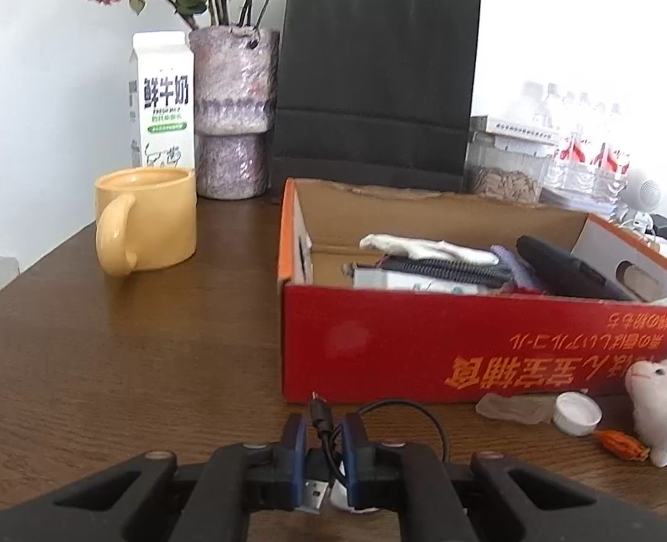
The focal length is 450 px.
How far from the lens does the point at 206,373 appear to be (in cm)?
25.0

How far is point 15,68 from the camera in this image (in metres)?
0.612

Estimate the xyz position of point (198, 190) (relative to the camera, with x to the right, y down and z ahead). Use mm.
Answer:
(-192, -117, 614)

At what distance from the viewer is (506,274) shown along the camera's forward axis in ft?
0.914

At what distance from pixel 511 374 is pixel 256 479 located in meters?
0.183

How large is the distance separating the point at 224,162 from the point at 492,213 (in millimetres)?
357

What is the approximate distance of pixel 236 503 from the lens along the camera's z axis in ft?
0.228

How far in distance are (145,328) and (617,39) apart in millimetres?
819

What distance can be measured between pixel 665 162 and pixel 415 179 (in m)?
0.531

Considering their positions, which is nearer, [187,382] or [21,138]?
[187,382]

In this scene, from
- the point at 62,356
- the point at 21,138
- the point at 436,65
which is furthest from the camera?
the point at 21,138

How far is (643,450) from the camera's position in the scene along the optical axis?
18.9 cm

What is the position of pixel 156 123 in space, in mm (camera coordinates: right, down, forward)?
(-216, -186, 502)

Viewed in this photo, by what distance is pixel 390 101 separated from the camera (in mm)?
550

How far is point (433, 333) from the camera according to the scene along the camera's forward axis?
0.212 m

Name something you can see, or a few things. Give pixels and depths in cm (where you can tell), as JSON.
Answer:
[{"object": "white cap", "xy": [340, 499]}, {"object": "yellow mug", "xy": [148, 220], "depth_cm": 35.6}, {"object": "red cardboard box", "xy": [448, 358], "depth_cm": 22.0}, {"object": "black USB cable", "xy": [320, 421]}]

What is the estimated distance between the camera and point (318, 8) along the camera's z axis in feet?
1.678

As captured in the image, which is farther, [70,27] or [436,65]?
[70,27]
